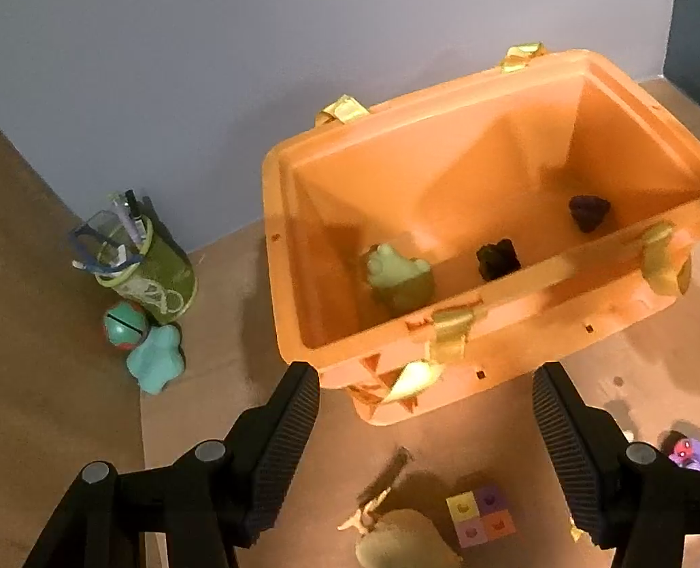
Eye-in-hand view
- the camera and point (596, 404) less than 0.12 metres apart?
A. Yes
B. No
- B
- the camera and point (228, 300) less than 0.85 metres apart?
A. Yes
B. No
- A
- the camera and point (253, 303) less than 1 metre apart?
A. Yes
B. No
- A
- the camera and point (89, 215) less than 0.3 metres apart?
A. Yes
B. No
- B
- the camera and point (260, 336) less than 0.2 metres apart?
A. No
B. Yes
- A
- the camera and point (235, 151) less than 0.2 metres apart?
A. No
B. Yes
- A
